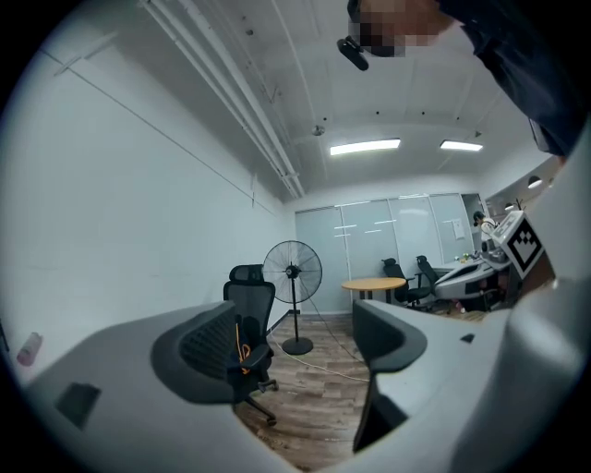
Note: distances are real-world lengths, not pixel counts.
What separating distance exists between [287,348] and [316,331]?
68.3 centimetres

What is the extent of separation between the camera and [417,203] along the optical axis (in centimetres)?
244.7

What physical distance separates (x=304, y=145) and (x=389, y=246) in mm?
2738

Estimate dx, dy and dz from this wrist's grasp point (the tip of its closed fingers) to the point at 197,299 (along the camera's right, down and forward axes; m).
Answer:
(-0.849, 0.480, 0.843)

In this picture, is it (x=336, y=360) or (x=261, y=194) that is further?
(x=261, y=194)

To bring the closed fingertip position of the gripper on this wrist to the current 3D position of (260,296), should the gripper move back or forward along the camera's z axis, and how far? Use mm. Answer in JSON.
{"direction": "forward", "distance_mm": 909}

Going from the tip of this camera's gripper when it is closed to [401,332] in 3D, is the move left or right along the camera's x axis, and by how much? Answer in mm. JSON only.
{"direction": "right", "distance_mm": 33}

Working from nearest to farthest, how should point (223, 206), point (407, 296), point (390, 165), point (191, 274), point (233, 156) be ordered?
point (191, 274), point (223, 206), point (233, 156), point (407, 296), point (390, 165)

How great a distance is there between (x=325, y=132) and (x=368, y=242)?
235.8 centimetres

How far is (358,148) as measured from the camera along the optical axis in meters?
1.85

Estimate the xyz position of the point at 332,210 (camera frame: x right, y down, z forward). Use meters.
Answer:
(0.761, -0.566, 2.953)

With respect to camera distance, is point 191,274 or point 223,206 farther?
point 223,206

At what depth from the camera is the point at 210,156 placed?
47.85 inches

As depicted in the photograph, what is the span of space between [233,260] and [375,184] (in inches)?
123.42

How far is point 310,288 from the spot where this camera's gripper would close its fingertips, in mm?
1569

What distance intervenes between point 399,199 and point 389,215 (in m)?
0.48

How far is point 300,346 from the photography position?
1.45 meters

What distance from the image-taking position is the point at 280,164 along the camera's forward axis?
6.837 ft

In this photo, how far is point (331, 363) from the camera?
1.14 m

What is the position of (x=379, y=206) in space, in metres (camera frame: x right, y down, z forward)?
(1.726, -0.632, 2.688)

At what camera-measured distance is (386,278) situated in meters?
2.10

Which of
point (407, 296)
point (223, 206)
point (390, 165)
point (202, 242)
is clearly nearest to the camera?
point (202, 242)

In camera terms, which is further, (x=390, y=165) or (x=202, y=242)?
(x=390, y=165)

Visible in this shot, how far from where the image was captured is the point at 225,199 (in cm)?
145.4

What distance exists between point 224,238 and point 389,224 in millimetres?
2927

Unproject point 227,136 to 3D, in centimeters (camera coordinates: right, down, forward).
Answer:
(-92.1, -131.1, 147.8)

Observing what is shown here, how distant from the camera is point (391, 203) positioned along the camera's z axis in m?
2.62
